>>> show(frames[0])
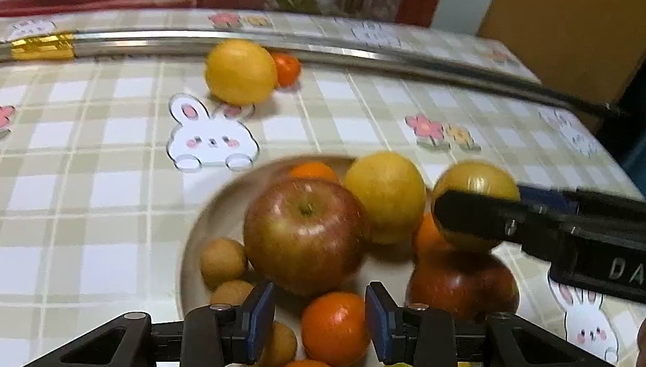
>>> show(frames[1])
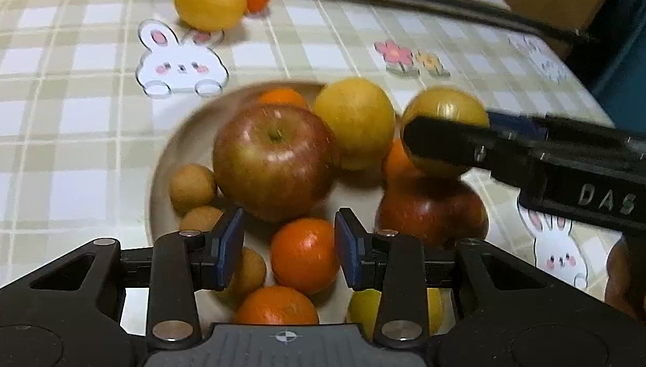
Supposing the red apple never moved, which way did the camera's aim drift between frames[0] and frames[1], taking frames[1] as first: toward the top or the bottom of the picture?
the top

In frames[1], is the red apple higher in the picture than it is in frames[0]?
yes

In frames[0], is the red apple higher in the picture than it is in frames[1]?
no

